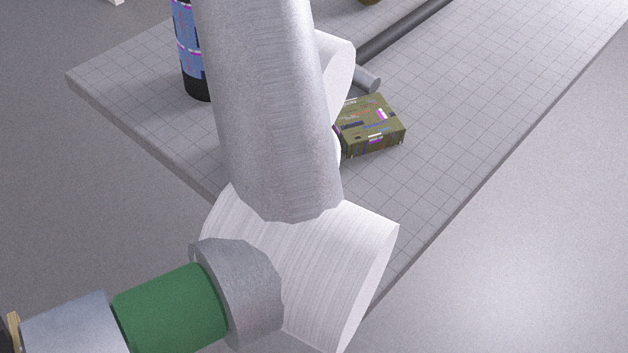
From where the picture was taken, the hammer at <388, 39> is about 0.809 m away.
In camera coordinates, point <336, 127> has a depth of 0.684 m.
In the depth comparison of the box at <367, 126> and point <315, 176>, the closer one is point <315, 176>.
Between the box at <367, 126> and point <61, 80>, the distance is 1.420 m.
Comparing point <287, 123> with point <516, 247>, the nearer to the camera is point <287, 123>.
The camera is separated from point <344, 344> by 0.385 m.
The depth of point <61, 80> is 1.764 m.
